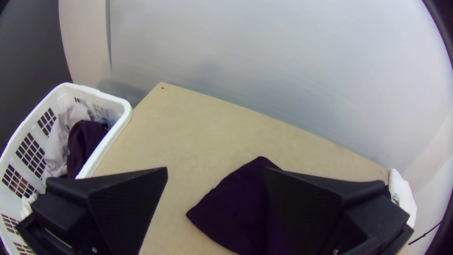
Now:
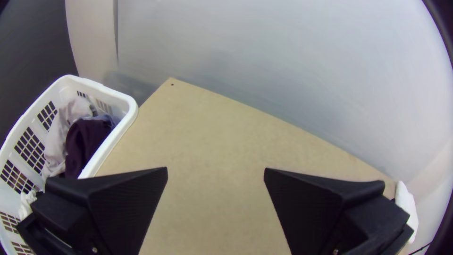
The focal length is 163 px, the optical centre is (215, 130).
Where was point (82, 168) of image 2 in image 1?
[82, 166]
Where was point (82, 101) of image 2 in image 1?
[80, 106]
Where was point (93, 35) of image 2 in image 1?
[87, 43]
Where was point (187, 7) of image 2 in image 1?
[175, 15]
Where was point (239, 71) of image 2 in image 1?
[226, 73]
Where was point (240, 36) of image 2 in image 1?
[225, 40]
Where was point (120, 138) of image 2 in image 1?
[117, 138]
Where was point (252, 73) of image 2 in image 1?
[238, 75]
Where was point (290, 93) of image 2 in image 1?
[277, 91]
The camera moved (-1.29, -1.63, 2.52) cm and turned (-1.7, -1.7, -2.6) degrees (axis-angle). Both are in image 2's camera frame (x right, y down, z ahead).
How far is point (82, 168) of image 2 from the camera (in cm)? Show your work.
Same point in image 1: (82, 166)
Lens distortion: too large to triangulate
Depth by eye: about 20.9 cm
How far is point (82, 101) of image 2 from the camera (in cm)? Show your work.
Same point in image 1: (80, 106)
Lens distortion: too large to triangulate
Depth by eye: about 35.5 cm
